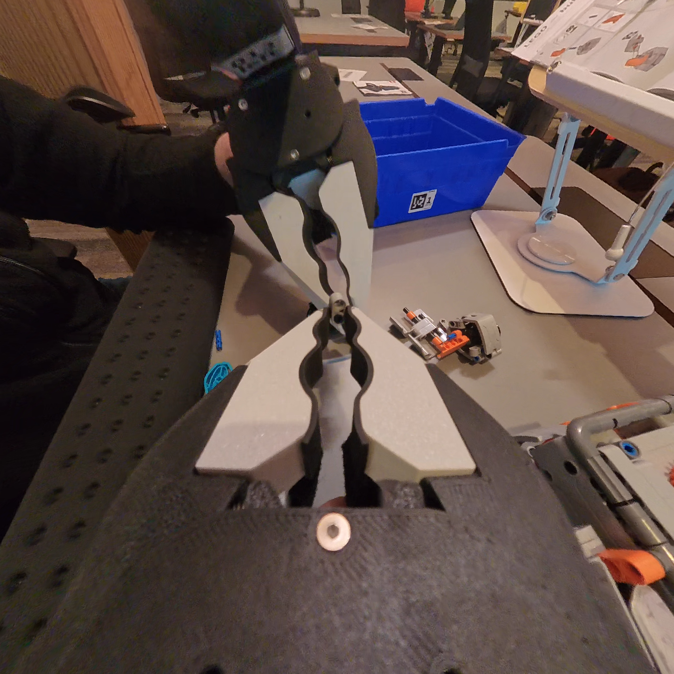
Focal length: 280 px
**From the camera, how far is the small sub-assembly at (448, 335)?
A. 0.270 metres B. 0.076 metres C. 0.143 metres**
A.

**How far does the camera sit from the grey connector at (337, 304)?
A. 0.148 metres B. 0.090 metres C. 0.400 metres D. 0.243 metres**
A.

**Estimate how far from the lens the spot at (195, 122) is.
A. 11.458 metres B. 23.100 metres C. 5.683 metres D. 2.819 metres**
D.

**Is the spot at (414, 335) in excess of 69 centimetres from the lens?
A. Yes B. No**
B.

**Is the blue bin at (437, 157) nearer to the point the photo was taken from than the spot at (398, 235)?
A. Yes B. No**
A.

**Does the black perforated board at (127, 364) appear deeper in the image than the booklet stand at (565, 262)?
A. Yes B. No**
B.

